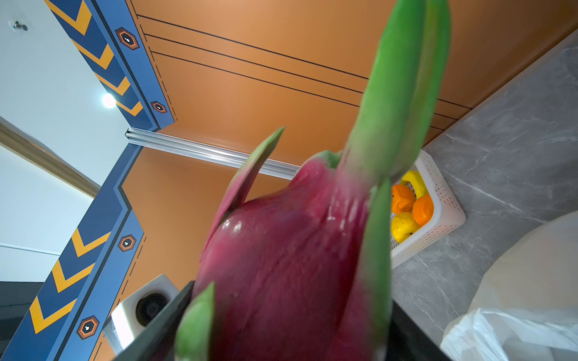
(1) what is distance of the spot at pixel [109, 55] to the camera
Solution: around 0.501m
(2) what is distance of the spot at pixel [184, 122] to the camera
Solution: around 0.672m
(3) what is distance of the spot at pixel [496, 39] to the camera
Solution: around 0.354m
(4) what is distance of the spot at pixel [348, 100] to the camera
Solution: around 0.502m
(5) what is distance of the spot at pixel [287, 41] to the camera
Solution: around 0.410m
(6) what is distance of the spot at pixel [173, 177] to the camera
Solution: around 0.720m
